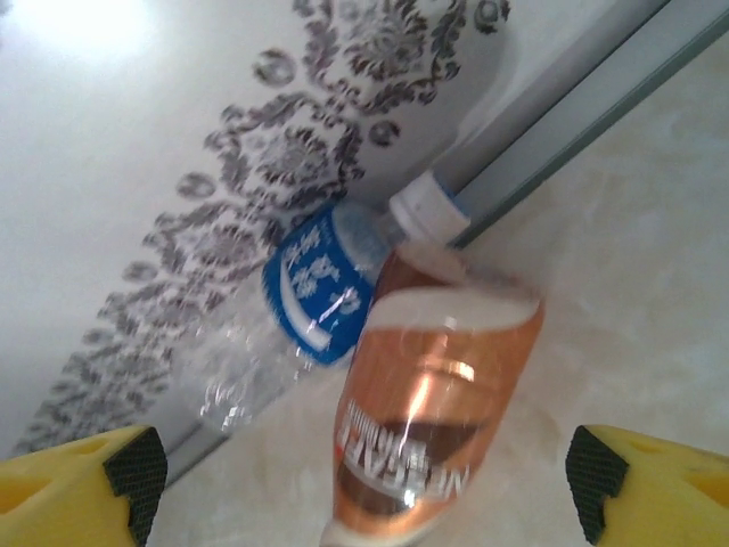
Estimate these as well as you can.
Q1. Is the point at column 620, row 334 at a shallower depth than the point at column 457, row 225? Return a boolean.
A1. True

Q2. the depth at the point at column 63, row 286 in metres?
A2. 0.204 m

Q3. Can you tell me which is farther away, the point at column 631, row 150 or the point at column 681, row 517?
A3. The point at column 631, row 150

